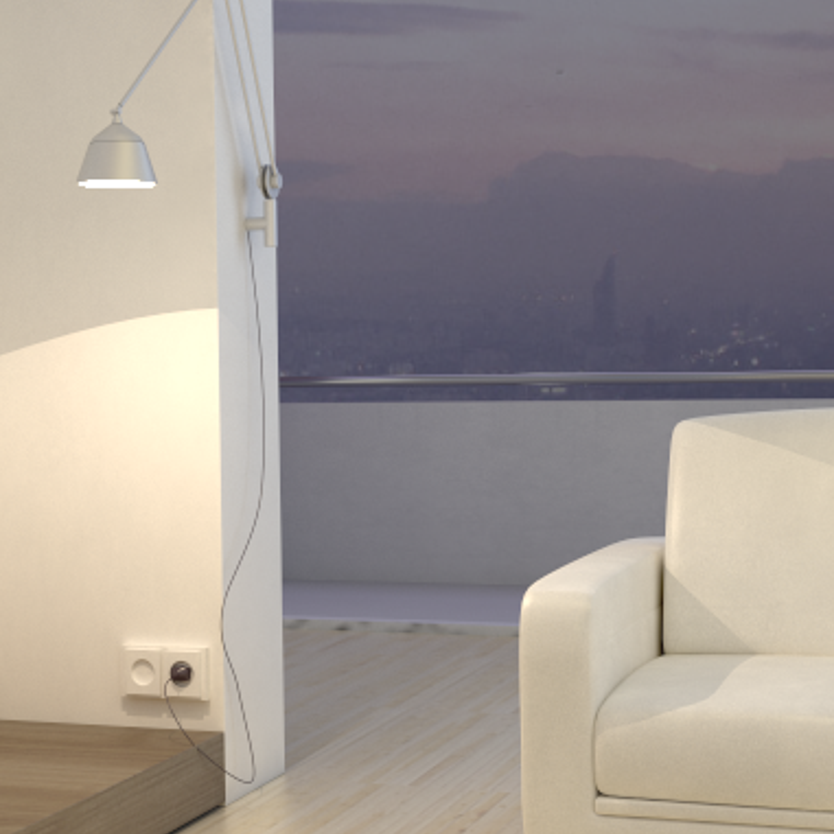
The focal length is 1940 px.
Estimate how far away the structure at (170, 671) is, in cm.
426.8
